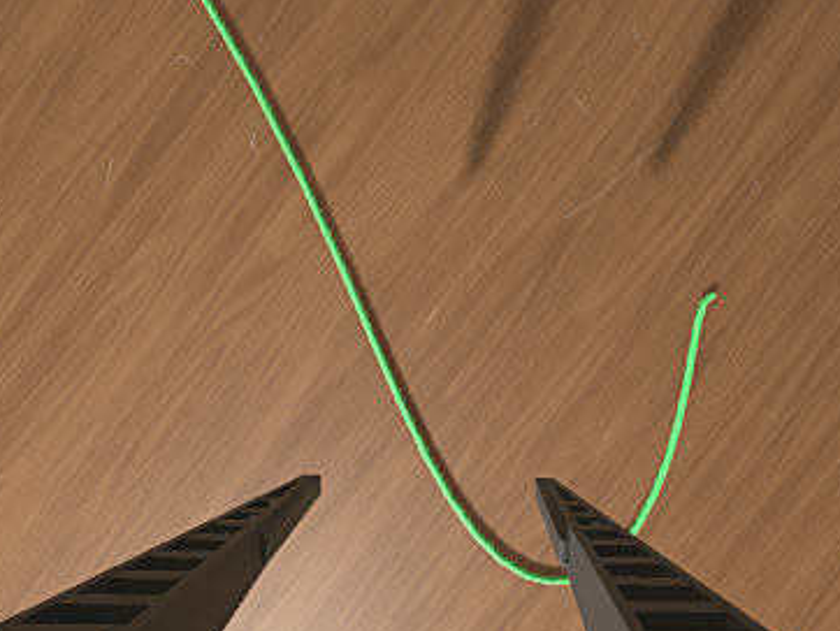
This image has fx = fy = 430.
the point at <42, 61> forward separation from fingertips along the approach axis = 2 inches
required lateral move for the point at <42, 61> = left
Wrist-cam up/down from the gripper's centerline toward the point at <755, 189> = up
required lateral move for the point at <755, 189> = right
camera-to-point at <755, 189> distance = 7 inches
